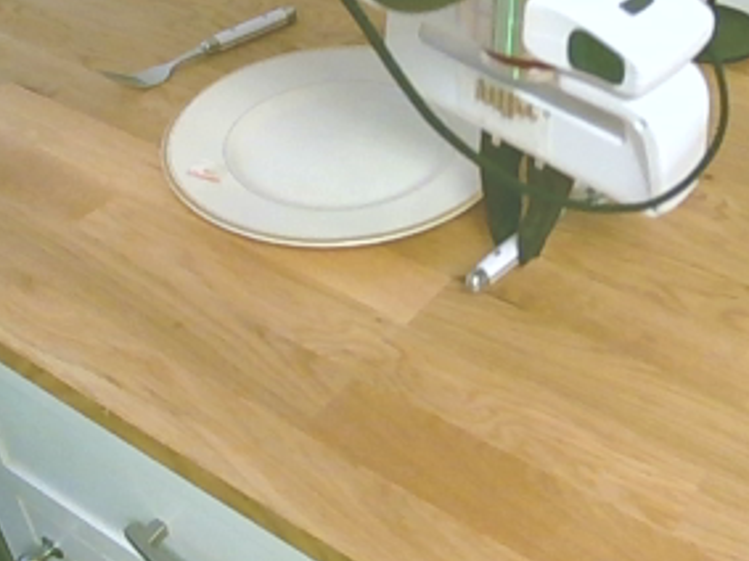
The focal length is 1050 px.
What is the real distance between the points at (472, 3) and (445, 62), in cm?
7.9
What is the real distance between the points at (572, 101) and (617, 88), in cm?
4.5
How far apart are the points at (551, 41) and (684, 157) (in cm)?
8.9
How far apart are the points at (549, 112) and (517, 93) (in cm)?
2.1
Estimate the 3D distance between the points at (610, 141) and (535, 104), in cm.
4.7
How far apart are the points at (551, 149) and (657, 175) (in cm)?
6.9
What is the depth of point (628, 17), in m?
0.484
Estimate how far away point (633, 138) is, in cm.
51.8
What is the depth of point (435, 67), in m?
0.594
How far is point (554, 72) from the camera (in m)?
0.532
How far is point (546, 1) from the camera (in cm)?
48.3
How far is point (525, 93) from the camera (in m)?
0.555
